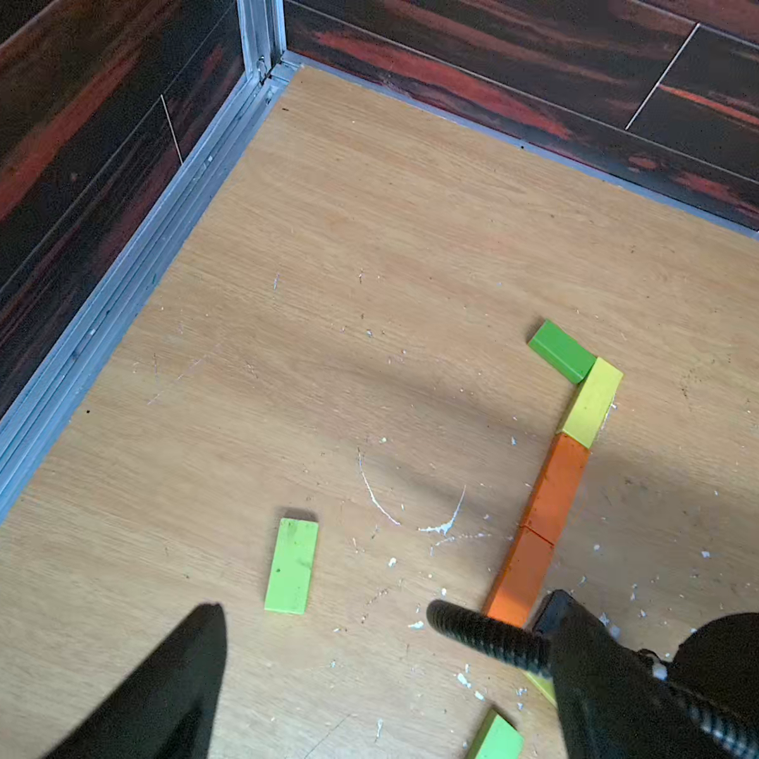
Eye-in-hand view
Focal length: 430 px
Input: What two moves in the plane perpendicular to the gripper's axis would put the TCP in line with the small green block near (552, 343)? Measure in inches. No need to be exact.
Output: Aligning the claw with the small green block near (552, 343) in the end effector's frame takes 7 in right and 3 in down.
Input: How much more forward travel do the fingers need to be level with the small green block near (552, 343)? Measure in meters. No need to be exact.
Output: For the fingertips to be even with the small green block near (552, 343), the arm must advance 0.33 m.
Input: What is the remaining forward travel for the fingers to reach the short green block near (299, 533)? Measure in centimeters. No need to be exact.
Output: The short green block near (299, 533) lies ahead of the gripper tips, along the gripper axis, by 18 cm.
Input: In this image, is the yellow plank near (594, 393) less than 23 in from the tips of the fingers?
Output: Yes
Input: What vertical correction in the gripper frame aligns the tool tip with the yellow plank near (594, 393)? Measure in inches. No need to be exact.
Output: The TCP, moving up or down in the end effector's frame to center on the yellow plank near (594, 393), needs to go 4 in down.
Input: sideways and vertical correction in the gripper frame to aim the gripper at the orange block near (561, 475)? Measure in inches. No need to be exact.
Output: In the end effector's frame, pointing the fingers straight at the orange block near (561, 475) calls for a shift of 6 in right and 6 in down.
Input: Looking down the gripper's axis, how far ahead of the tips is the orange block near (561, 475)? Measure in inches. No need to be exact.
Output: Along where the gripper points, the separation between its tips and the orange block near (561, 475) is 9 in.
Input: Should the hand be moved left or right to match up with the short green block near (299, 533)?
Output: To line up with the short green block near (299, 533), the gripper must shift left.
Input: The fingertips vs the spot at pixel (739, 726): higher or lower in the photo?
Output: The fingertips are higher in the photo.
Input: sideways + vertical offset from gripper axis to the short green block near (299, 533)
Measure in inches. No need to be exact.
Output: Aligning the claw with the short green block near (299, 533) in the gripper frame takes 2 in left and 6 in down.
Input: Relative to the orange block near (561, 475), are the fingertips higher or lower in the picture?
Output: The fingertips are lower in the picture.
